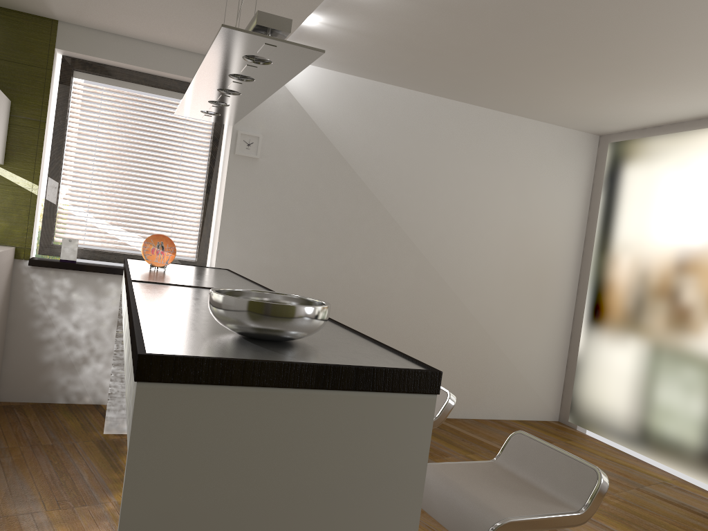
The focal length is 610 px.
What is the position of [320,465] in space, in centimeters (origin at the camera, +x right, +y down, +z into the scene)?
(-7, 43, 131)

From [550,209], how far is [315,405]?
484 centimetres

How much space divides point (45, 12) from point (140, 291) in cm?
288

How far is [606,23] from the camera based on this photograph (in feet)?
10.7

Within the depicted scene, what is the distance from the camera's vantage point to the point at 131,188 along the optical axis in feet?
15.3

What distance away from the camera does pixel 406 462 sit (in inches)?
54.7

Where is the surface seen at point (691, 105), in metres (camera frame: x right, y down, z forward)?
(2.47, -1.17, 4.50)

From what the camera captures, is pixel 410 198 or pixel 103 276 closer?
pixel 103 276

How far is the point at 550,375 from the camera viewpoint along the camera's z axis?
5.82 meters

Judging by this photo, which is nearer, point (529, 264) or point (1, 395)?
point (1, 395)

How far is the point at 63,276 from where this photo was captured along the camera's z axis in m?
4.36

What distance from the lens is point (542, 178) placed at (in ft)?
18.4

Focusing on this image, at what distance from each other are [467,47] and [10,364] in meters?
3.77

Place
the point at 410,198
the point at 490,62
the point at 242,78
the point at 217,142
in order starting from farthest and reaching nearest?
the point at 410,198, the point at 217,142, the point at 490,62, the point at 242,78

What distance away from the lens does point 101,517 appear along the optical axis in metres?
2.83

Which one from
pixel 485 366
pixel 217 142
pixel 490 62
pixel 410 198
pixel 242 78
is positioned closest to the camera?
pixel 242 78

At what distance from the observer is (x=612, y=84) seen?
4.26 m

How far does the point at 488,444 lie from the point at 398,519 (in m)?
3.66

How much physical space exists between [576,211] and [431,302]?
172cm

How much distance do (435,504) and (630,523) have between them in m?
2.44

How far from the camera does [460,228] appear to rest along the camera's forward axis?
535 centimetres

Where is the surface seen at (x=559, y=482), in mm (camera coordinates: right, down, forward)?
(613, 649, 1829)

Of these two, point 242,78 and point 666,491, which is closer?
point 242,78
